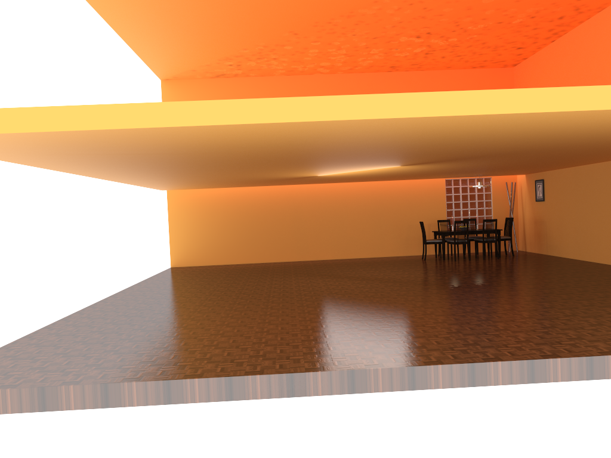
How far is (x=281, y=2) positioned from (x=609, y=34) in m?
5.31

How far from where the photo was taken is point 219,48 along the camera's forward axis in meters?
9.76

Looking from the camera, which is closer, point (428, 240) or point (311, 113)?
point (311, 113)

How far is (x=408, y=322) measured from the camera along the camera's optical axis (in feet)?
16.7

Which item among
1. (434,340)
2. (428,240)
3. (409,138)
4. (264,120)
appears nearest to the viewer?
(264,120)

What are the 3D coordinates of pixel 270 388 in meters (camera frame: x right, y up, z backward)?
(-0.24, -1.09, -3.63)

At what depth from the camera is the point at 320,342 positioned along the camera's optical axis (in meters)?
4.47

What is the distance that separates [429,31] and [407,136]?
18.4 ft

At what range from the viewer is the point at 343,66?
11353 millimetres

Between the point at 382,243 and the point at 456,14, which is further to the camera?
the point at 382,243

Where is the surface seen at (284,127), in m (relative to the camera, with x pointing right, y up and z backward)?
(-0.15, 0.73, -3.81)

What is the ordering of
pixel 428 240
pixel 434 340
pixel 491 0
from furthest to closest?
pixel 428 240 → pixel 491 0 → pixel 434 340

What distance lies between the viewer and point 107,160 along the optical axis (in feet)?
17.6

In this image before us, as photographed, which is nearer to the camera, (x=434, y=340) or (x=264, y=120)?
(x=264, y=120)

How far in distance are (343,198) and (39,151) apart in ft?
26.8

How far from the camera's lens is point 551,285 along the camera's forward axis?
22.6 feet

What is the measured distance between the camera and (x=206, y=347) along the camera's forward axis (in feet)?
14.6

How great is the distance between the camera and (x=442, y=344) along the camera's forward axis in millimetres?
4195

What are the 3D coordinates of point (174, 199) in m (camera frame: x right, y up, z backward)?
(-2.94, 0.66, -11.89)

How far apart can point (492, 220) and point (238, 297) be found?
5.82m

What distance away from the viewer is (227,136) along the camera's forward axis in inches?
162

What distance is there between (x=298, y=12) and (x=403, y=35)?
2.30 metres

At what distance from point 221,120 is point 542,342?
297 centimetres
